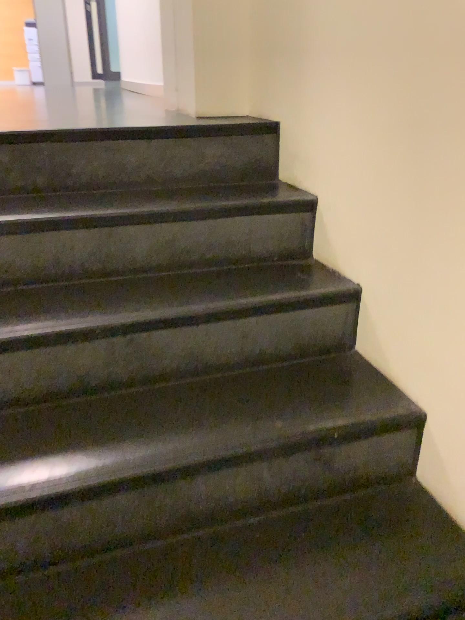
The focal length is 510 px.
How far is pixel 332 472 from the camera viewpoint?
3.41 ft

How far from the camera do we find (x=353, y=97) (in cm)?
114

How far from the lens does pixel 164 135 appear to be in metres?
1.48

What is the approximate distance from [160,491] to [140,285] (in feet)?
1.75

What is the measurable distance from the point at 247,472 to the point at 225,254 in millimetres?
598

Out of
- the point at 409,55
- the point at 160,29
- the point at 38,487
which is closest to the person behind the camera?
the point at 38,487

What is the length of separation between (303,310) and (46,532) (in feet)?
2.26

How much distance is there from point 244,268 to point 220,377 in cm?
34

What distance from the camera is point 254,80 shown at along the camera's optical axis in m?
1.69

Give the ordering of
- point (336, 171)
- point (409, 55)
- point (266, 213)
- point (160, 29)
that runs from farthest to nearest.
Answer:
point (160, 29) → point (266, 213) → point (336, 171) → point (409, 55)

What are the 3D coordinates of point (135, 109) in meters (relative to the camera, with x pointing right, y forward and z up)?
(-0.39, 2.09, 0.79)

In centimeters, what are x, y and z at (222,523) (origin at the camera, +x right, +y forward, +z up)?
(-2, 99, -42)

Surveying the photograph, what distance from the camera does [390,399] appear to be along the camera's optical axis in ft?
3.58

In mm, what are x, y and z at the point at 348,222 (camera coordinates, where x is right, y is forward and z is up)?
(280, 1229, 192)

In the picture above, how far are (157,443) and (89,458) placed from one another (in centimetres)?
12

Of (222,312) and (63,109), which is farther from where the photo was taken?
(63,109)

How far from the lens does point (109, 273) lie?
129 centimetres

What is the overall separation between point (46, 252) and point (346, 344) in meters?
0.76

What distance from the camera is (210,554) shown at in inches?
36.9

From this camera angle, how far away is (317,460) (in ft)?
3.34

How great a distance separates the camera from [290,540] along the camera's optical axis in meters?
0.96

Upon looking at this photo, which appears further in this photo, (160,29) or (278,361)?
(160,29)
